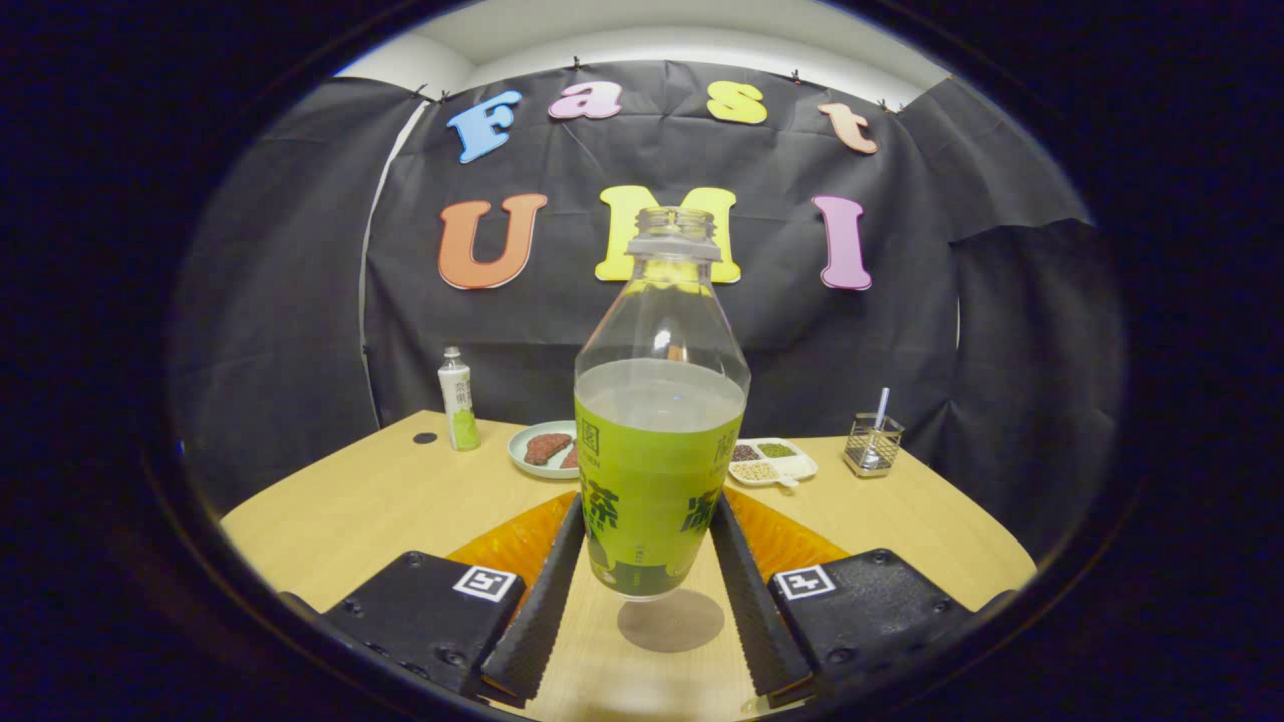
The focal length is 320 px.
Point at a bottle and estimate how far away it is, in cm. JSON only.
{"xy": [662, 369], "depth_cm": 9.3}
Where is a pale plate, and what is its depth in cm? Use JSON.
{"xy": [555, 427], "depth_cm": 59.9}
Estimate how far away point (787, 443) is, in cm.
55.9
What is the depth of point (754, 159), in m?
0.634
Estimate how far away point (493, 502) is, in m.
0.366
